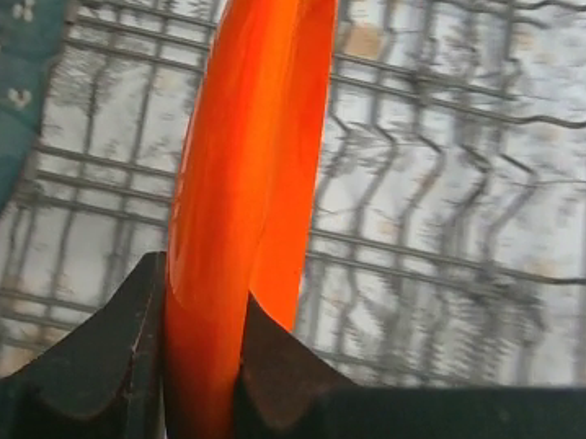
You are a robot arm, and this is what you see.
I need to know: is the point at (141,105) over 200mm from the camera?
yes
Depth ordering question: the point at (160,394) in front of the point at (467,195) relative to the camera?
yes
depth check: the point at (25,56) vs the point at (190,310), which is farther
the point at (25,56)
